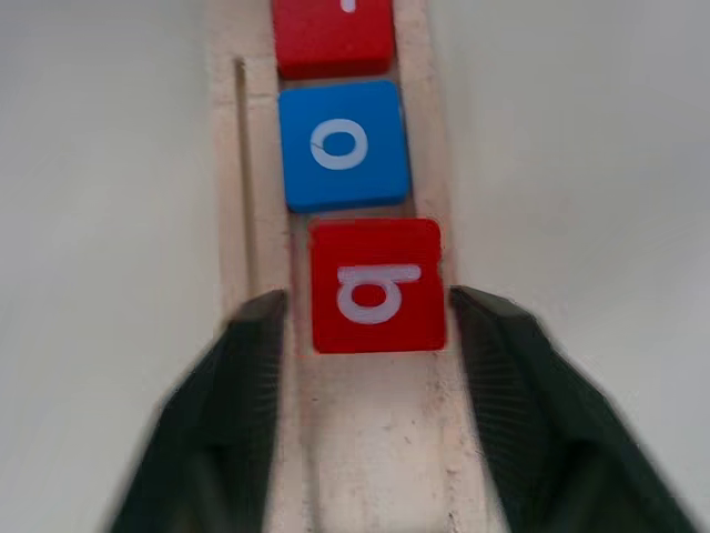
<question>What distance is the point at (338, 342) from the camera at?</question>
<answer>0.105 m</answer>
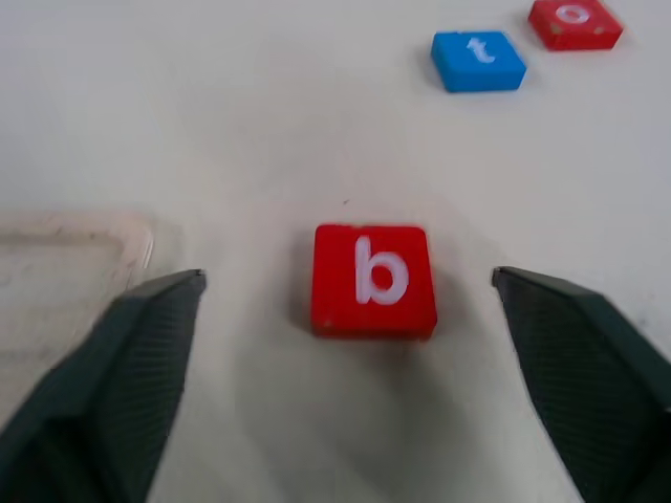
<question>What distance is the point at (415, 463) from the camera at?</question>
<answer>0.093 m</answer>
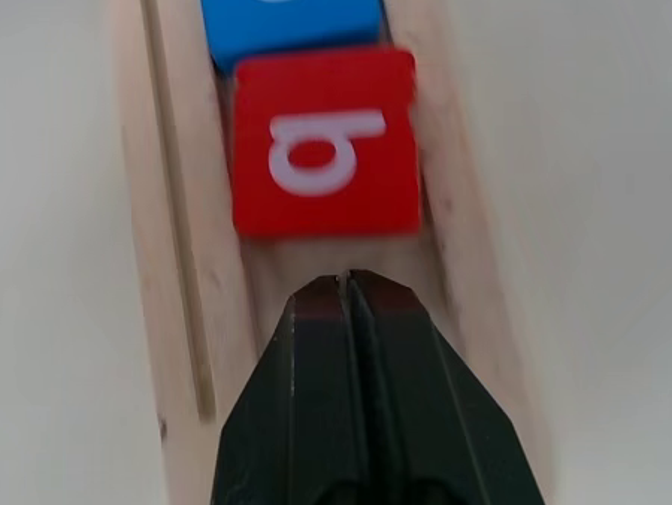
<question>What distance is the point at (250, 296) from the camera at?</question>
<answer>0.103 m</answer>
